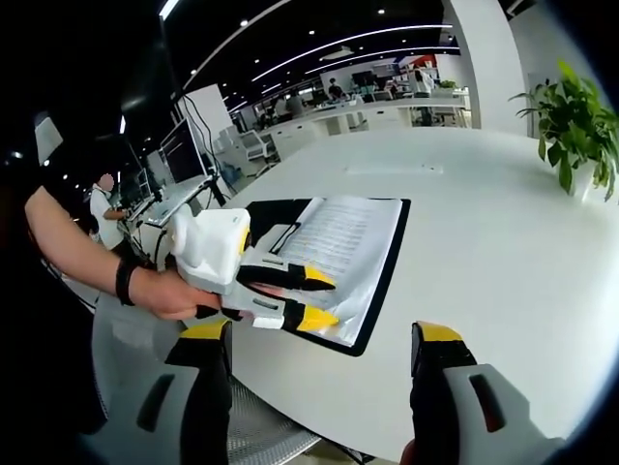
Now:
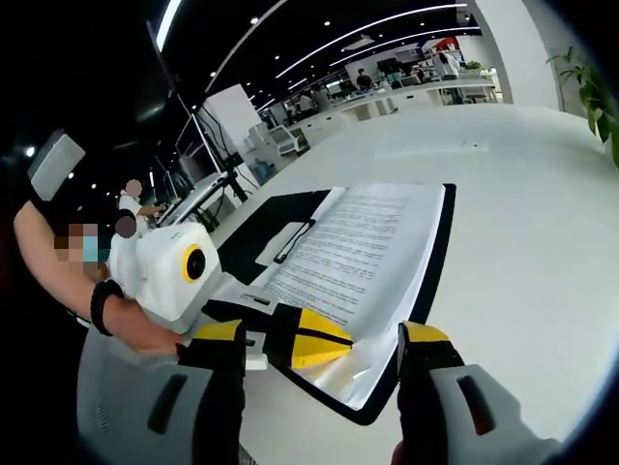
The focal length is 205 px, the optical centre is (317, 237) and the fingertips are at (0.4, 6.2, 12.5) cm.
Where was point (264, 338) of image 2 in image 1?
[284, 304]
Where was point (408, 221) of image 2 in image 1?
[373, 226]
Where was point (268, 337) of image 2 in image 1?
[287, 303]
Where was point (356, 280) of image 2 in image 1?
[337, 264]
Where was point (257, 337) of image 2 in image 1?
[279, 303]
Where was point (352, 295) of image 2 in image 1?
[335, 274]
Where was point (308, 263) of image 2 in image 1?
[300, 252]
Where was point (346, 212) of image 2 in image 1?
[326, 217]
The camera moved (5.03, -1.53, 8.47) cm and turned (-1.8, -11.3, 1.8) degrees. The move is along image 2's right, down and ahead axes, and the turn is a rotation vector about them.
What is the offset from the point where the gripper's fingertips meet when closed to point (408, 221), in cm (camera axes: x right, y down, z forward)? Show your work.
In image 1: (373, 226)
Lens distortion: too large to triangulate
Depth by eye ≈ 23.5 cm
Right of the camera ≈ 11.3 cm
Down from the camera ≈ -1.9 cm
Offset = (right, down, depth) − fingertips = (11.3, -1.9, 23.5) − (0.4, 6.2, 12.5) = (10.9, -8.1, 11.0) cm
Is that point where the fingertips would close? no
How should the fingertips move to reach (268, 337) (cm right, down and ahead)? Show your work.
In image 1: (287, 303)
Lens distortion: too large to triangulate
Depth by eye ≈ 13.6 cm
Right of the camera ≈ -3.6 cm
Down from the camera ≈ 7.5 cm
Offset = (right, down, depth) − fingertips = (-3.6, 7.5, 13.6) − (0.4, 6.2, 12.5) = (-4.0, 1.3, 1.1) cm
Is that point where the fingertips would close? maybe
